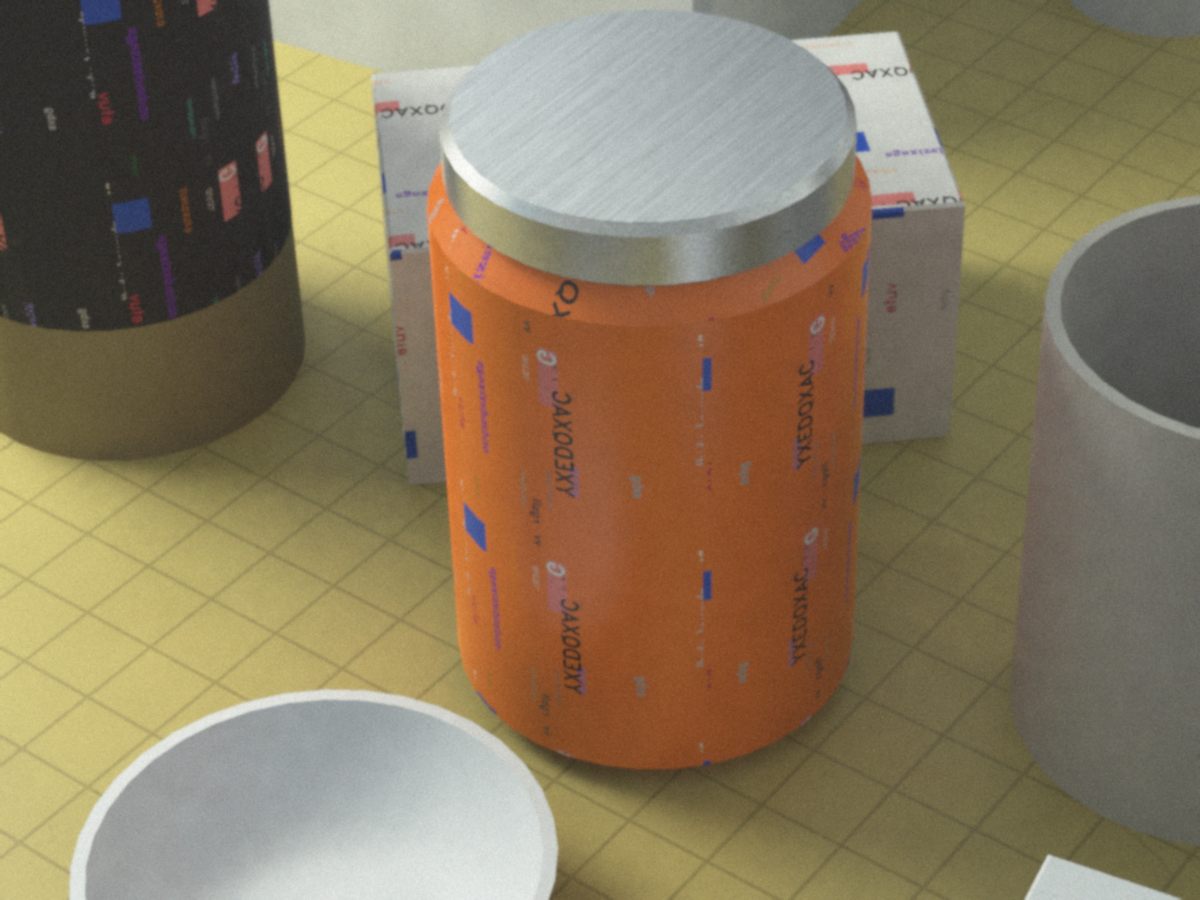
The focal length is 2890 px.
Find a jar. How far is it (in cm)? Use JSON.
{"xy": [652, 382], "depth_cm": 55.6}
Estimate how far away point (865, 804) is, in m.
0.620
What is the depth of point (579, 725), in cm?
61.8
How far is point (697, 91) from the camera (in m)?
0.575
